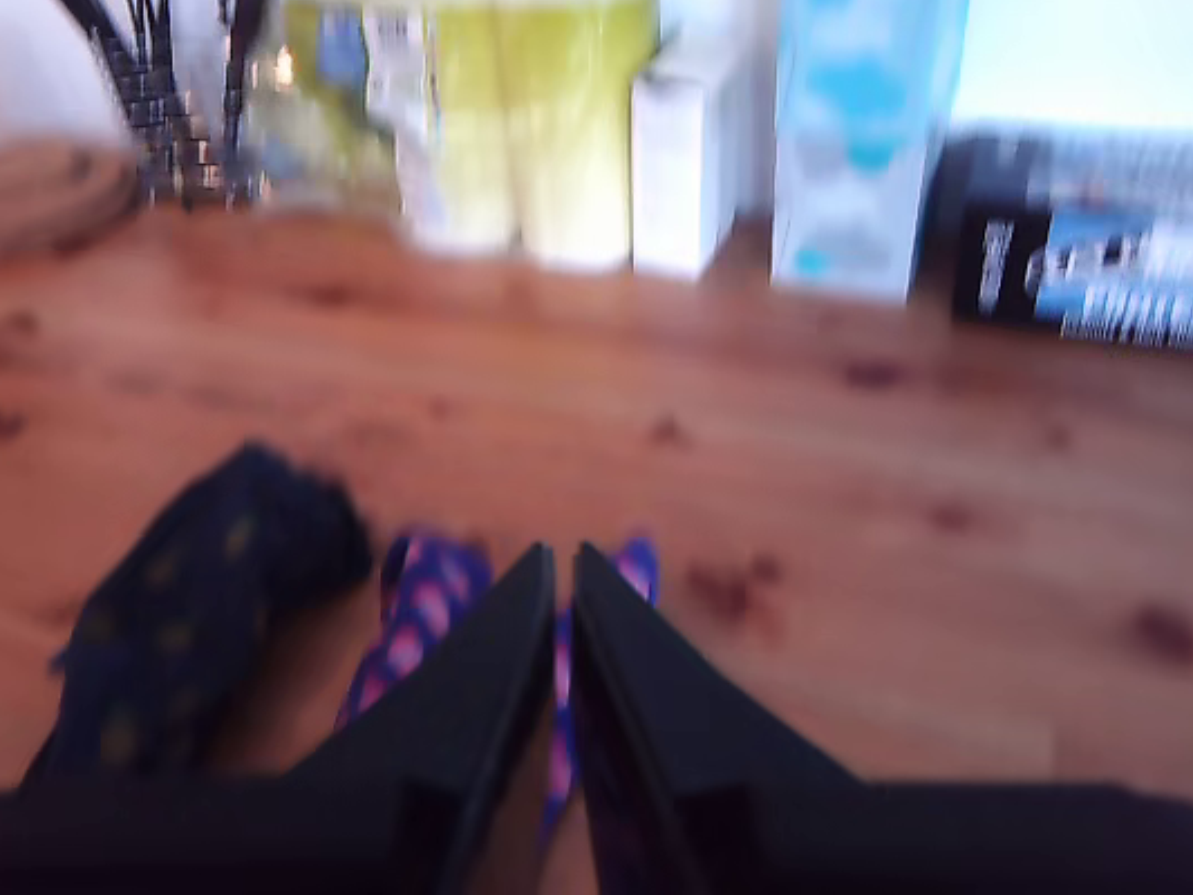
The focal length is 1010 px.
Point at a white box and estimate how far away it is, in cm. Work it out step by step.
Position in the image: (692, 90)
Endpoints: (690, 39), (690, 278)
Size in pixels = 278 - 39 = 239 px
Real size ≈ 17.9 cm
Depth = focal length * real size / size in pixels = 1010 * 17.9 / 239 = 75.6 cm
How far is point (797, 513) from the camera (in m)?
0.541
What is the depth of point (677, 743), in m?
0.083
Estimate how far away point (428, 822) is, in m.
0.063
